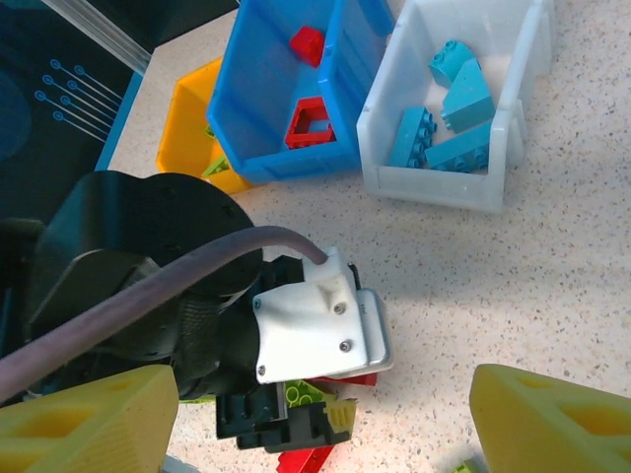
- camera-to-spot at pixel (403, 45) distance: 0.342 m
- deeper of the spot at pixel (9, 214) and the spot at pixel (601, 181): the spot at pixel (9, 214)
- depth to the spot at pixel (325, 297): 0.202 m
- the spot at pixel (325, 162) range from camera: 0.381 m
- depth at the spot at pixel (243, 169): 0.429 m
- the spot at pixel (477, 307) depth estimate: 0.300 m
- Euclidean the spot at pixel (403, 45)–the spot at pixel (325, 297): 0.258 m
